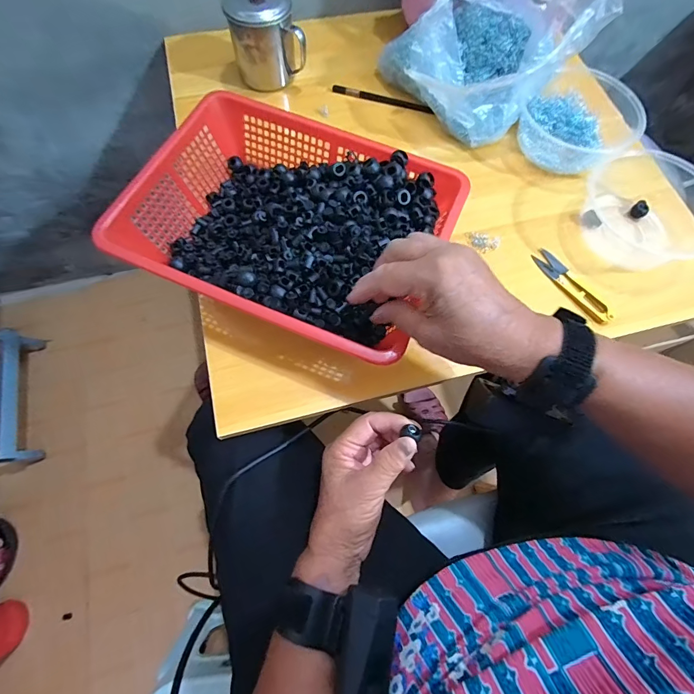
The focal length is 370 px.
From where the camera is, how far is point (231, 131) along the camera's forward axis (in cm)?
42.9

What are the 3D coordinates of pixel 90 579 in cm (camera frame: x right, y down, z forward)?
(-48.3, 43.7, 70.5)

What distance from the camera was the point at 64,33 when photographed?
523 millimetres

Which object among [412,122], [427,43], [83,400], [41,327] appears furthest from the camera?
[41,327]

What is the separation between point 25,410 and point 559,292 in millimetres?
1045

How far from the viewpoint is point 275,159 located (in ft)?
1.442

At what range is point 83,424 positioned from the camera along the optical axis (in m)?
0.813

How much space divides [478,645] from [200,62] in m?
0.718

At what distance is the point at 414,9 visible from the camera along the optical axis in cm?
53.0

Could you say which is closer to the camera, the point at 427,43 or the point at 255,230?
the point at 255,230

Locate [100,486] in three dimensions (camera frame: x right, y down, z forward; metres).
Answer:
(-0.499, 0.282, 0.758)

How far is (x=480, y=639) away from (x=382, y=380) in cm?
21.1

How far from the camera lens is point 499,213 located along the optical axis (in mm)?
452

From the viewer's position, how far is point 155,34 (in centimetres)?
55.0

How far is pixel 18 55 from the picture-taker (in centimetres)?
52.8

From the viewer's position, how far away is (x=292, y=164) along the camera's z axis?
1.430 ft

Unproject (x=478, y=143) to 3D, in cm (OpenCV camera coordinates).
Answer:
(16.7, -25.9, 47.8)

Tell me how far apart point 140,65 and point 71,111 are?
0.147 m

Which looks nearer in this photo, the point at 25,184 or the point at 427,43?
the point at 427,43

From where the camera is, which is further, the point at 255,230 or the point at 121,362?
the point at 121,362

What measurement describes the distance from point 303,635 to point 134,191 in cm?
40.4

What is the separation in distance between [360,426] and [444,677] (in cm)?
17.3

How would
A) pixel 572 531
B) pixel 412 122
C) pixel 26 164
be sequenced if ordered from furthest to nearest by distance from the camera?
pixel 26 164 > pixel 412 122 > pixel 572 531
